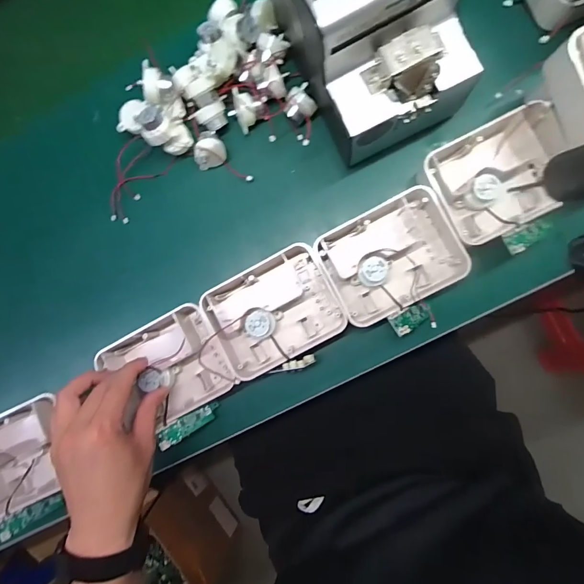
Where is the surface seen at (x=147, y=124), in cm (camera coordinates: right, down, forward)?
(-14.6, -16.9, 38.7)

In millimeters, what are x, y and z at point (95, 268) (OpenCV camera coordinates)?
(-546, -64, 1062)

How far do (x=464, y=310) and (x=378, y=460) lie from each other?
34.3 centimetres

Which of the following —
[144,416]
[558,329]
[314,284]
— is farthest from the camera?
[558,329]

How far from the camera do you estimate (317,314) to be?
1.349 ft

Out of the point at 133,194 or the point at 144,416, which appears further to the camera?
the point at 133,194

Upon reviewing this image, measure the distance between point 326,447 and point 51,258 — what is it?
2.634 ft

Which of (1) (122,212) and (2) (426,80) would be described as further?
(1) (122,212)

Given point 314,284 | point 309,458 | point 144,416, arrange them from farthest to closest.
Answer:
point 309,458, point 314,284, point 144,416

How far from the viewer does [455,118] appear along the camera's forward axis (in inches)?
16.14

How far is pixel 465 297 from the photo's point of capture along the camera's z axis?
15.62 inches

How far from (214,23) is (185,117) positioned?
0.100 meters

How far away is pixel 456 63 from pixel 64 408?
456mm

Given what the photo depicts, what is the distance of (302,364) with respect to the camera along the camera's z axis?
14.98 inches

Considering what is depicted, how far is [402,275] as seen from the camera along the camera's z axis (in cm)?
40.4

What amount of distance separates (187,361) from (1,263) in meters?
0.624

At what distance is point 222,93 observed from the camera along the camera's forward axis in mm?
406

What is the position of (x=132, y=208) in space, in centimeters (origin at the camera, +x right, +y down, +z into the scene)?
(-18.7, -9.8, 45.0)

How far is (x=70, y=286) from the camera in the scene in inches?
39.96

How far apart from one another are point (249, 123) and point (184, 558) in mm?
894

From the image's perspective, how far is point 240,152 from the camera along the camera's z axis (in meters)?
0.428

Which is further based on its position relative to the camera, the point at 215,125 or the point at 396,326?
the point at 215,125

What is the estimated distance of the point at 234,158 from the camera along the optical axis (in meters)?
0.429
